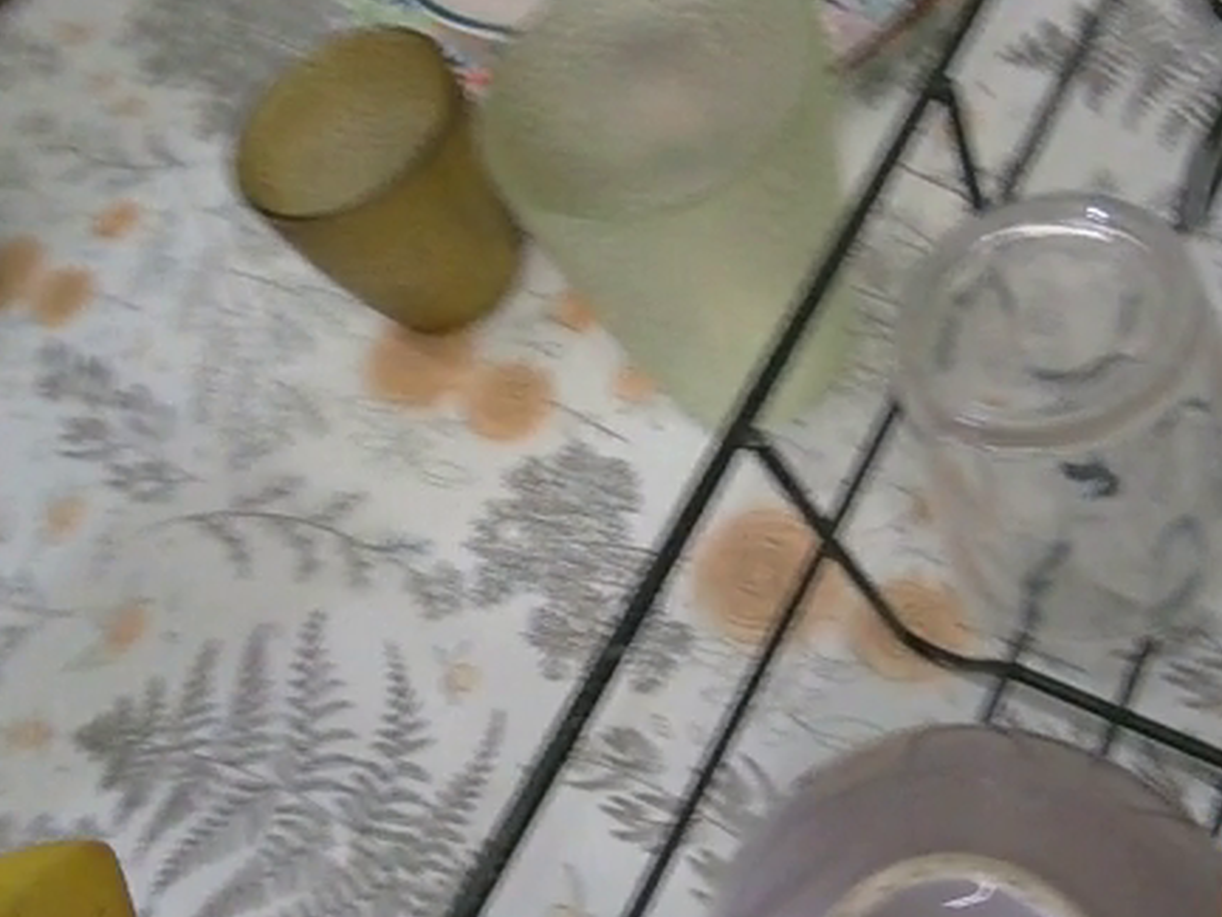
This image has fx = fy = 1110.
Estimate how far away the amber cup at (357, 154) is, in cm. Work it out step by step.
Actual span ≈ 9.2 cm
Opposite edges: (308, 55), (444, 328)
Span in pixels = √((444 − 308)² + (328 − 55)²) = 305 px
Distance from the camera = focal length × actual span ÷ span in pixels = 1110 × 9.2 ÷ 305 = 33.5 cm
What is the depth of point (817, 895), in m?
0.184
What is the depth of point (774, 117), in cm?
22.4
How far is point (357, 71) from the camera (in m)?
0.336
